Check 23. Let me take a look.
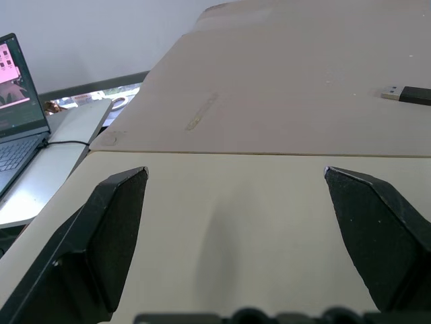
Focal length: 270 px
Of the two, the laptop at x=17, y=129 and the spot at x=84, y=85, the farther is the spot at x=84, y=85.
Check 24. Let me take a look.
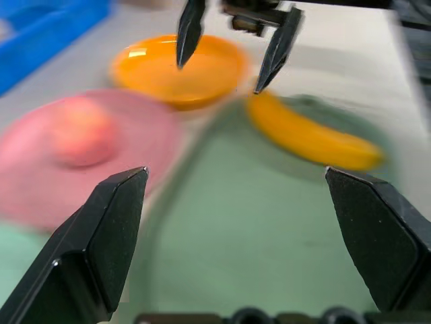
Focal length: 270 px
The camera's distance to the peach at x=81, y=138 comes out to 28.0 centimetres.
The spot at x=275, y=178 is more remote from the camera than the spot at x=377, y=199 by 19.1 centimetres.
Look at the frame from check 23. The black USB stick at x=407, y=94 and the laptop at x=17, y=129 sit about 74.5 centimetres from each other.
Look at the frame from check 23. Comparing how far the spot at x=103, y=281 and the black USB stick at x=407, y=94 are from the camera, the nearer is the spot at x=103, y=281.
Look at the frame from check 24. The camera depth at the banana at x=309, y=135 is 26.1 centimetres.
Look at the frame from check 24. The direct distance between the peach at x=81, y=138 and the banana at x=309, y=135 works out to 23.6 centimetres.
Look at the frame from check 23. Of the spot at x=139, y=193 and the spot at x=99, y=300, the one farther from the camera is the spot at x=139, y=193.
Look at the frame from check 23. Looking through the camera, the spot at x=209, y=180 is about 17.4 centimetres away.
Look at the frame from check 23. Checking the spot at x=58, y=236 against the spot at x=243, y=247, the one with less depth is the spot at x=58, y=236.
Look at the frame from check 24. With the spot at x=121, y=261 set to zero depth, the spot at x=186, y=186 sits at 17.9 centimetres.
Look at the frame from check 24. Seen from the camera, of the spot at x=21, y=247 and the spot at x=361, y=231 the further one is the spot at x=21, y=247.
